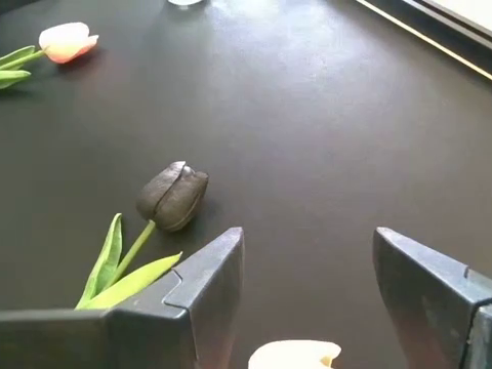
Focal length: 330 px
Q1. Suppose the pink tulip seen at (67, 41) is moved to where the dark tulip seen at (171, 195) now sits. Which way does it go in the image, right or left?
A: left
B: right
A1. B

Q2. Stitching this image onto the left end of a panorama, would the pink tulip seen at (67, 41) sit nearer the stitch line than the far edge?
A: no
B: yes
A2. A

Q3. Should someone behind the camera, looking the same way, grab the twisted leaf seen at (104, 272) with their left or right hand to avoid reaching across their body?
A: right
B: left
A3. B

Q4. With y pointing up, when moving the mouse from the dark tulip seen at (171, 195) to the pink tulip seen at (67, 41), is the vertical offset positive or negative?
A: negative
B: positive
A4. B

Q5. When a scanner sweeps this picture from top to bottom, does it reach the pink tulip seen at (67, 41) earlier than the twisted leaf?
A: no
B: yes
A5. B

